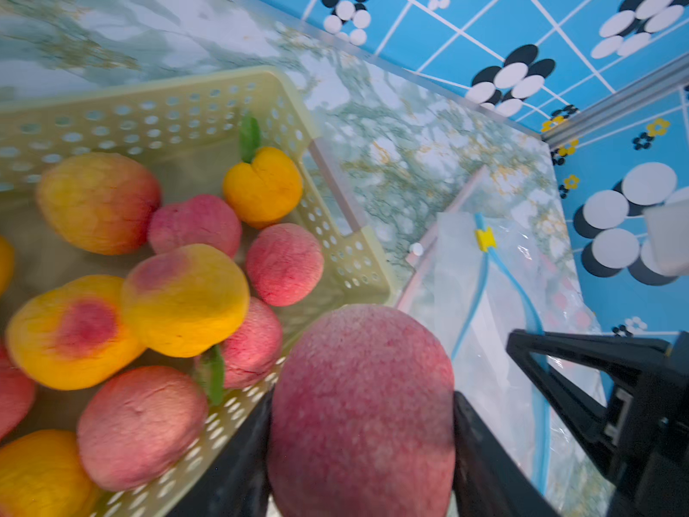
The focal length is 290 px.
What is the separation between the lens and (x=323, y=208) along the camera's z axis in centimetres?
27.4

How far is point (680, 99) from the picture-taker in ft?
1.666

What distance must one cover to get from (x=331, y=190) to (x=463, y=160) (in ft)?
1.066

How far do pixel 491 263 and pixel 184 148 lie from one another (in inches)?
17.25

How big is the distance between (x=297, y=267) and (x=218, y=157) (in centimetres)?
13.6

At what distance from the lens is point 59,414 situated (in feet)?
0.667

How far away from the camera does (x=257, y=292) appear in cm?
25.0

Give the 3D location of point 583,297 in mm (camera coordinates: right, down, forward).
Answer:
(548, 82, 643)

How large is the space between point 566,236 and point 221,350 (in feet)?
2.306

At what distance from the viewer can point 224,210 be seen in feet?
0.752

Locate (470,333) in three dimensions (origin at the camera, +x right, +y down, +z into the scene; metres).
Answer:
(0.179, 0.098, 0.406)

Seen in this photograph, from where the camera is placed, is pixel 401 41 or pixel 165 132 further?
pixel 401 41

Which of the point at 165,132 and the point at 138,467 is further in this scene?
the point at 165,132

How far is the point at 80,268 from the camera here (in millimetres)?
223

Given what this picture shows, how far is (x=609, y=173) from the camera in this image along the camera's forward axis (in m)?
0.607

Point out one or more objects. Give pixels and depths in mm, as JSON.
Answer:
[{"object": "peach", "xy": [360, 412], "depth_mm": 72}]

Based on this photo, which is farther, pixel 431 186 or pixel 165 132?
pixel 431 186

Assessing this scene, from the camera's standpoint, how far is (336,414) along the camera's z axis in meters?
0.072
